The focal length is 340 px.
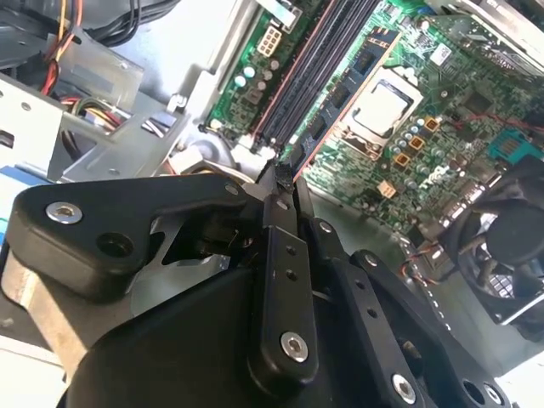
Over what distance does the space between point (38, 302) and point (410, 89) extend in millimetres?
279

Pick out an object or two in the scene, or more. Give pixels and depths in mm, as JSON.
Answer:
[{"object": "black fan", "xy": [502, 255], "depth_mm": 229}]

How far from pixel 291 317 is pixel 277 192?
0.07 meters

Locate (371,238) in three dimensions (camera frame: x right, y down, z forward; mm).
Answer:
(102, 36, 341)

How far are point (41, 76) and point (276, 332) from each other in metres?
0.23

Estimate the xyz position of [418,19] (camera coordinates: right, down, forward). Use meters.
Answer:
(0.109, -0.135, 0.245)

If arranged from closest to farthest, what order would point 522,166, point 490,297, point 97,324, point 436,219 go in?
1. point 97,324
2. point 490,297
3. point 522,166
4. point 436,219

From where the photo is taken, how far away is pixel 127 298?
0.237ft

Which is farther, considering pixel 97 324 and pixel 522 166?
pixel 522 166

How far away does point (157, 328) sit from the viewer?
6.2 cm

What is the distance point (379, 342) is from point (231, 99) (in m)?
0.24

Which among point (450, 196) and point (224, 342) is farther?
point (450, 196)

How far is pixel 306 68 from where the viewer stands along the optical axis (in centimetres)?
25.7

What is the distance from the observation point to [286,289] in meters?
0.08

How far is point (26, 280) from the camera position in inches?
2.69

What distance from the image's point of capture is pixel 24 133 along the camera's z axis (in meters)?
0.14

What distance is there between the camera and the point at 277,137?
0.28 m

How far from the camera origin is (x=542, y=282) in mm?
199
